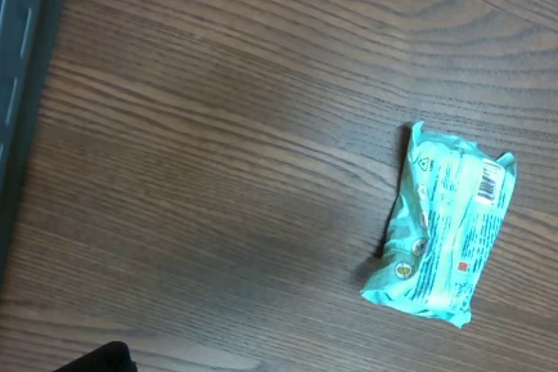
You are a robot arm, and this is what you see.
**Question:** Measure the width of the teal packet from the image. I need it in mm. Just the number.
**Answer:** 69

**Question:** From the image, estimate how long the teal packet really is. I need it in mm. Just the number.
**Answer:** 119

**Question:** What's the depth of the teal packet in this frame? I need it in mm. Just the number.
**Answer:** 269

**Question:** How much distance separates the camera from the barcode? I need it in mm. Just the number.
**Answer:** 274

